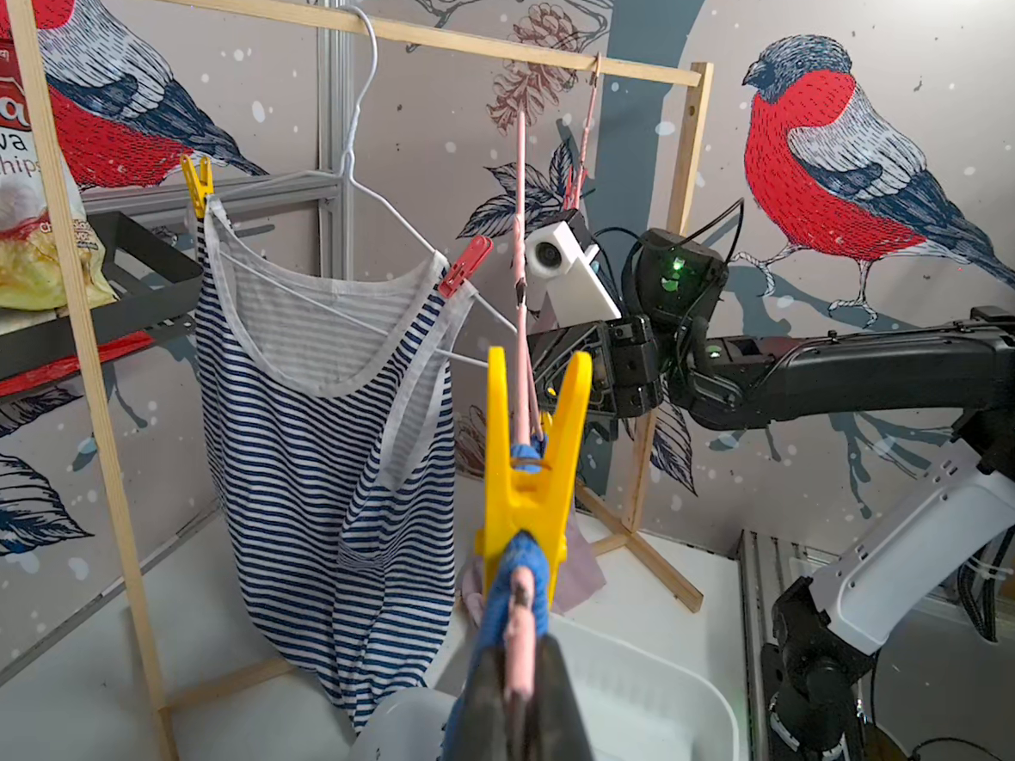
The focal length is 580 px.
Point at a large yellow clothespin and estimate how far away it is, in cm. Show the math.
Pixel: (527, 498)
Endpoints: (485, 472), (575, 478)
Apparent span = √((575 - 485)² + (478 - 472)²) = 90 px
True span ≈ 1.7 cm
Distance from the camera = focal length × true span / apparent span = 580 × 1.7 / 90 = 11.0 cm
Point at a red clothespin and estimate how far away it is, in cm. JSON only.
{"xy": [458, 273], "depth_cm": 44.9}
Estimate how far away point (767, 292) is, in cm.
79.4
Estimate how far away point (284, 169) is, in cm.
86.6
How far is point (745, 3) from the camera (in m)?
0.705
